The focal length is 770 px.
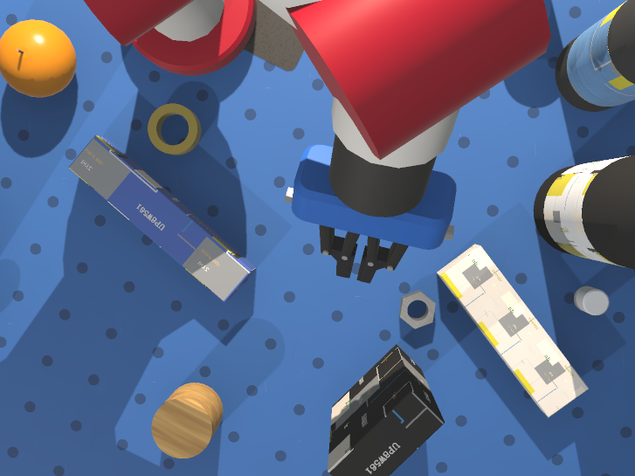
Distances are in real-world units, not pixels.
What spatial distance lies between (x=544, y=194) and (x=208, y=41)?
1.141 feet

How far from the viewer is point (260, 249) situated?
2.515 ft

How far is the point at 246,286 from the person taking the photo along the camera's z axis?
2.523 ft

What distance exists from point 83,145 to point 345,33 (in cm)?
46.7

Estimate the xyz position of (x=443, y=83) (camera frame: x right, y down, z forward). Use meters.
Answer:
(0.063, -0.078, 0.387)

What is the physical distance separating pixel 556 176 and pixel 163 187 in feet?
1.25

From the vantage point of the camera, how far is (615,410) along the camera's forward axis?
760mm

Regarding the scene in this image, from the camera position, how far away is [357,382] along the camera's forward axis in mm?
766

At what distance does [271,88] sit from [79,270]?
10.48 inches

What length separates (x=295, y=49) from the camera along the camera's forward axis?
756 millimetres

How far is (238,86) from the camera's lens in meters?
0.76

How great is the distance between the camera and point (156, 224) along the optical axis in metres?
0.73

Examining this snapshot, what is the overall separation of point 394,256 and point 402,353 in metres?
0.20

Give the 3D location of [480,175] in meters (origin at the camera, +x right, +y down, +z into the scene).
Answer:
(0.160, -0.061, 0.755)

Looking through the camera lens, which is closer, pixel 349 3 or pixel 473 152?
pixel 349 3

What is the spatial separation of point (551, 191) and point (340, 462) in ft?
1.03

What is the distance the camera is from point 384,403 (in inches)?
23.98

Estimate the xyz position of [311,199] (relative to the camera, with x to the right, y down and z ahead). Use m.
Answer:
(-0.004, -0.026, 0.512)

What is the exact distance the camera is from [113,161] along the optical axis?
732 millimetres
